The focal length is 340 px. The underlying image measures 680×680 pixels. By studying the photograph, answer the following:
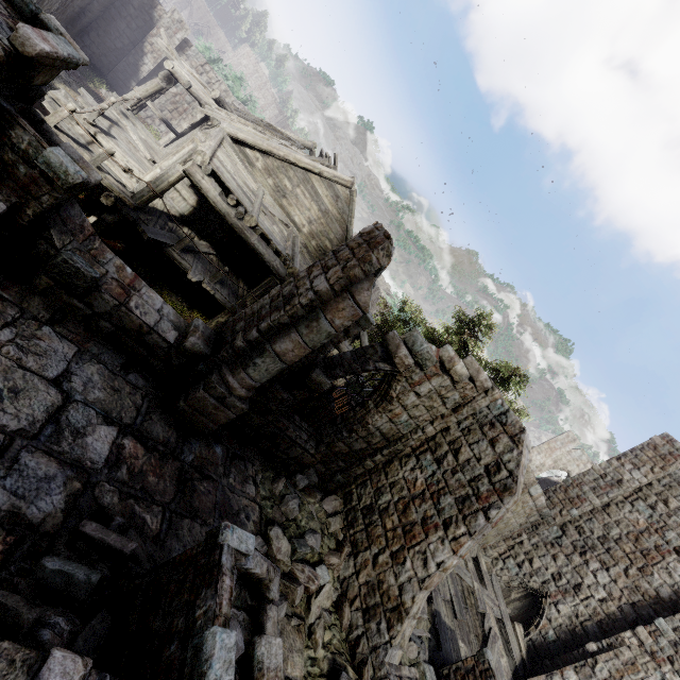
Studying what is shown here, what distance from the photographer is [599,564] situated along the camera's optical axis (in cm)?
1327

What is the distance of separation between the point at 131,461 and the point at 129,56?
28.1m

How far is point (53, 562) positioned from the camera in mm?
3627

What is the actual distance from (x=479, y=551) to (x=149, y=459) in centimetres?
1500

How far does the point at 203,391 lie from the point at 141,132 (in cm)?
1334

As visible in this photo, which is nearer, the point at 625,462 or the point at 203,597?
the point at 203,597

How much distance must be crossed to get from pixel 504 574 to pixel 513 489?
10.4 metres

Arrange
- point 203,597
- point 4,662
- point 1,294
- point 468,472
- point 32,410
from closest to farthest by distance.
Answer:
point 4,662
point 203,597
point 32,410
point 1,294
point 468,472

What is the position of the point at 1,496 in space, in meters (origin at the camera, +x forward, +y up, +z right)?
(3.81, -1.76, -3.79)

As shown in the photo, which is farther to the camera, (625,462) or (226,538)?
(625,462)

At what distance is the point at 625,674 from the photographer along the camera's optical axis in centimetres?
1093

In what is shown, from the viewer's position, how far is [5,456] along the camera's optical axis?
13.3 ft

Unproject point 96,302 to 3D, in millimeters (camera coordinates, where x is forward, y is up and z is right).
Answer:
(5938, 659, -4258)

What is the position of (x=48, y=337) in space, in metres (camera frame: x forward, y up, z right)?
(5.36, 0.04, -4.59)

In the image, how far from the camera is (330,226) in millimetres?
14578

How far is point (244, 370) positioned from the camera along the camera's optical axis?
6.68m

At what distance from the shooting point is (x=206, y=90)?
15445 mm

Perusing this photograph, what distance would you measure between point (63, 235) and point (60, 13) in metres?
22.7

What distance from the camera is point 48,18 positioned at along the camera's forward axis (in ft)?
14.6

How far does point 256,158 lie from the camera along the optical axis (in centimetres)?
1247

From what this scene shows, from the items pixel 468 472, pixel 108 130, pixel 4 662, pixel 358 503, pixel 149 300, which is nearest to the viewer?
pixel 4 662

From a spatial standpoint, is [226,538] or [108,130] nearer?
[226,538]

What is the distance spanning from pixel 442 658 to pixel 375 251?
12.2 metres
